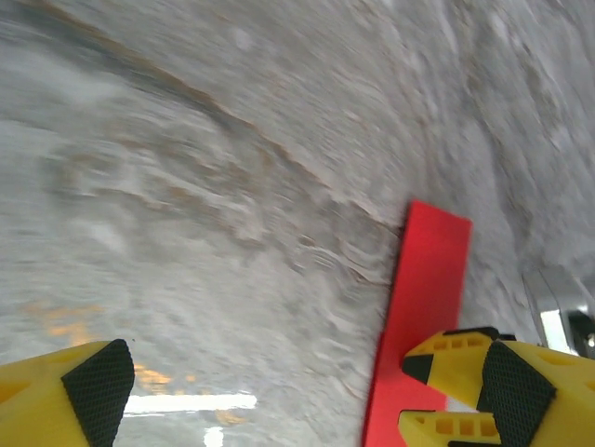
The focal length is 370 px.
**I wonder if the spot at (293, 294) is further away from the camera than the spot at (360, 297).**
nope

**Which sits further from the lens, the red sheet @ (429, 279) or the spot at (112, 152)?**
The red sheet @ (429, 279) is further away.

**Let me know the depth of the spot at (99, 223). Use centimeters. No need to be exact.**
Its depth is about 15 centimetres.

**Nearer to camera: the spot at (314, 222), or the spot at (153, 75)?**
I'd say the spot at (153, 75).

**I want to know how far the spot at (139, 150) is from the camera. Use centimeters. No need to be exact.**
It's 16 centimetres away.

